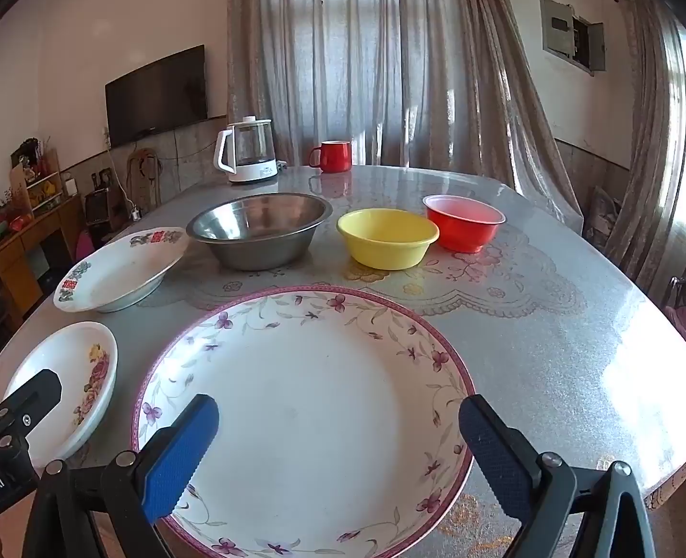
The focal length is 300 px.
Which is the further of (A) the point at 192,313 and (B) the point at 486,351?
(A) the point at 192,313

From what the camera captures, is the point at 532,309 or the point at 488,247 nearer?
the point at 532,309

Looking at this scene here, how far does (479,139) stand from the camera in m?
1.53

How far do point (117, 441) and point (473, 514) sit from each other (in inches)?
8.91

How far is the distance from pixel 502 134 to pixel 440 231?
5.275 feet

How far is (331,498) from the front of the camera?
0.12 m

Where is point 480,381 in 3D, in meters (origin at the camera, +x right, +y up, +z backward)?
(0.100, -0.072, -0.188)

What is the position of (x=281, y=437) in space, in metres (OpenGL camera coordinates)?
(-0.036, -0.091, -0.151)

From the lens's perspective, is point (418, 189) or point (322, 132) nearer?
point (418, 189)

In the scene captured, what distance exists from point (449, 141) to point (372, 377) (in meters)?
1.84

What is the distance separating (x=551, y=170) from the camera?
1.53 m

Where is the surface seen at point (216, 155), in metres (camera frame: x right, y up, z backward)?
(-0.304, 0.307, -0.632)

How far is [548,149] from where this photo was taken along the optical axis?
1.47 meters

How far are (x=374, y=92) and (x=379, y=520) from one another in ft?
6.57

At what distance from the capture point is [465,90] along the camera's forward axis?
4.776 ft

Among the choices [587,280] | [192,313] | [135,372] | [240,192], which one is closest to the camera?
[135,372]

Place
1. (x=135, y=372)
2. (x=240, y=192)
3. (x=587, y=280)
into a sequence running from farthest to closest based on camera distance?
(x=240, y=192) > (x=587, y=280) > (x=135, y=372)

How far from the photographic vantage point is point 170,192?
201.1cm

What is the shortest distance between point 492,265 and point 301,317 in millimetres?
254

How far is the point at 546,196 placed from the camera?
60.77 inches

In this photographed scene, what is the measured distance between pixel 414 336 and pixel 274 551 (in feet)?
0.54

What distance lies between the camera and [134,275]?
32.1 cm

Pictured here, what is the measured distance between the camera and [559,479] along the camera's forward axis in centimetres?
4.6
